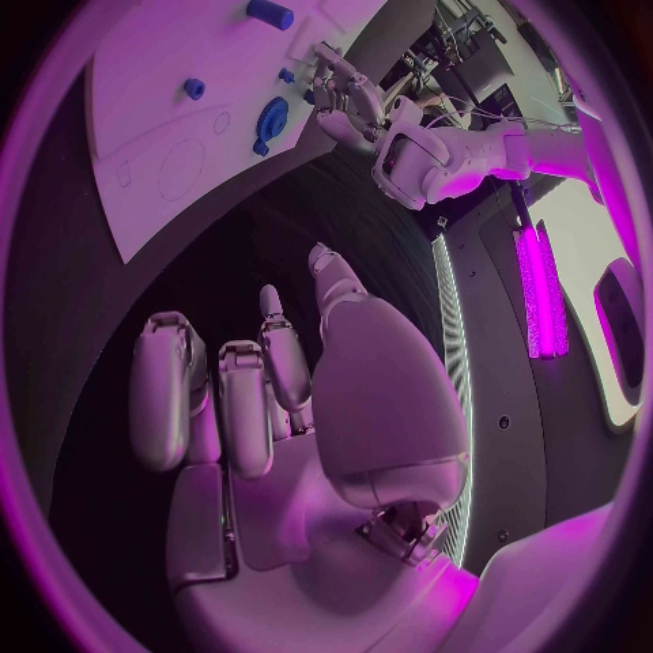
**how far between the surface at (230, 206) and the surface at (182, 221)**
roughly 12.4 cm

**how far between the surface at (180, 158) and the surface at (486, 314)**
roughly 188.1 cm

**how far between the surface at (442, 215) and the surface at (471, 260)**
roughly 102.9 cm

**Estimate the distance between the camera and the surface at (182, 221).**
roughly 21.1 cm

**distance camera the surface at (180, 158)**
roughly 12.7 cm

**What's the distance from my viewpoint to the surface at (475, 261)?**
roughly 151.6 cm

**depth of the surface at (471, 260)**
roughly 158.4 cm

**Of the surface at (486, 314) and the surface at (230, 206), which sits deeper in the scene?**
the surface at (486, 314)

